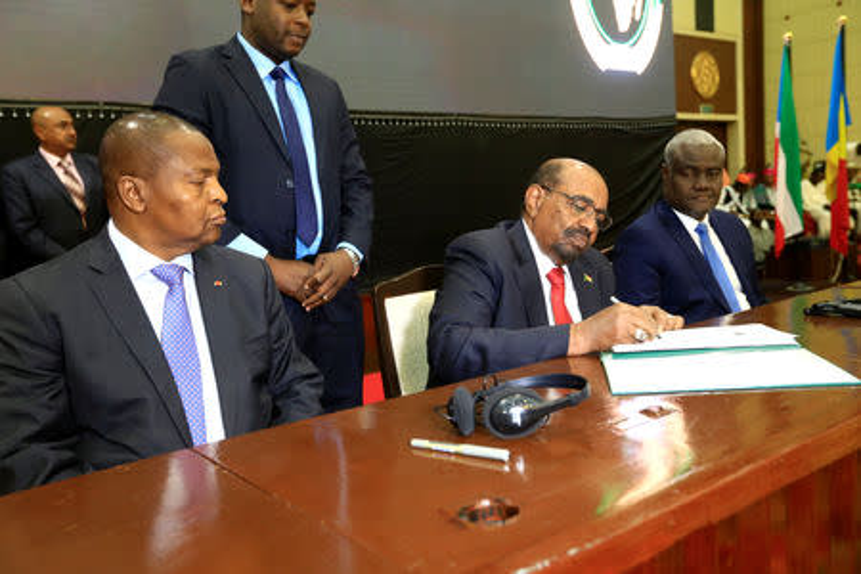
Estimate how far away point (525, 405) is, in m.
0.979
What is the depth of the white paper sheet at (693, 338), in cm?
146.6
